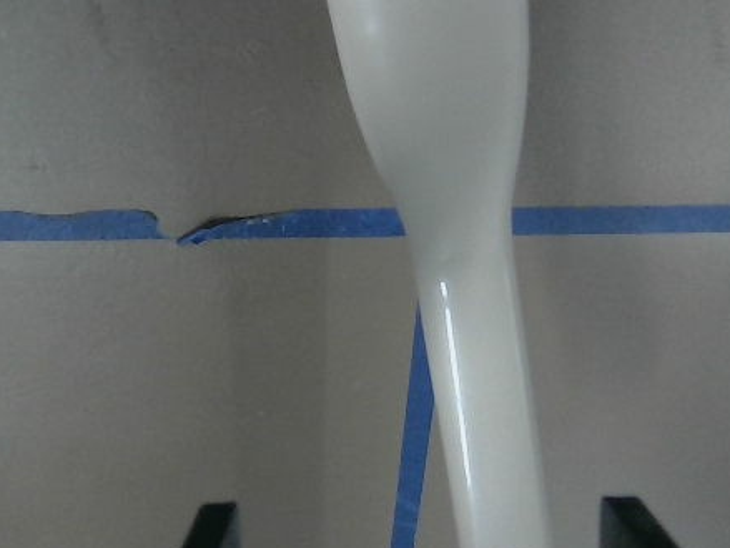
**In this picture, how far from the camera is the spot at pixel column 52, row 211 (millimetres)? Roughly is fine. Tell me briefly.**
The depth is 219 mm.

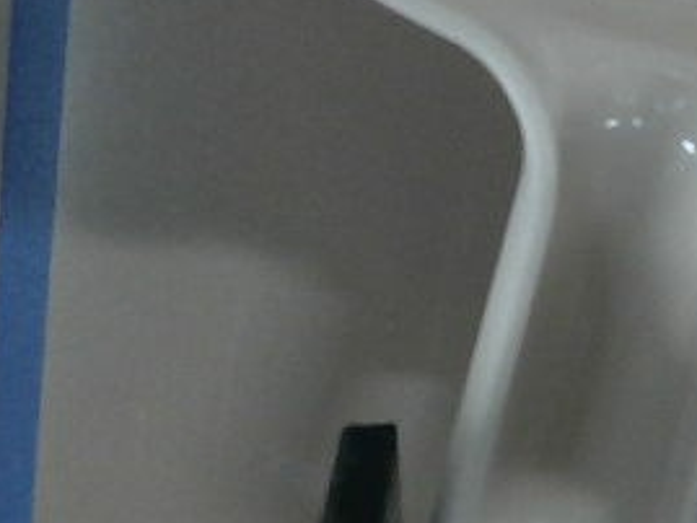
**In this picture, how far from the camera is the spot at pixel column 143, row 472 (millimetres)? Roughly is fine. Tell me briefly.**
The depth is 229 mm.

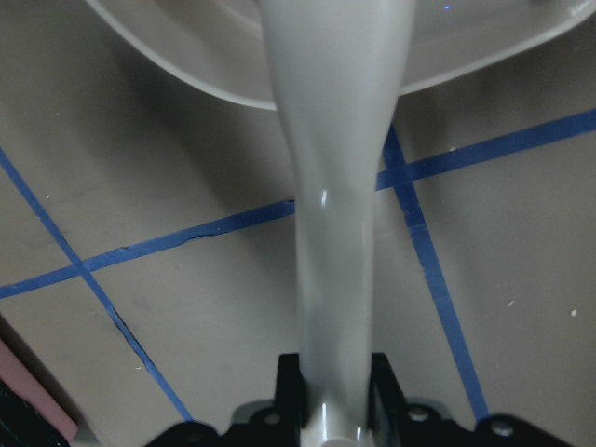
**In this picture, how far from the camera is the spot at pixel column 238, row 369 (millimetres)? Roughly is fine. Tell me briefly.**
The depth is 325 mm.

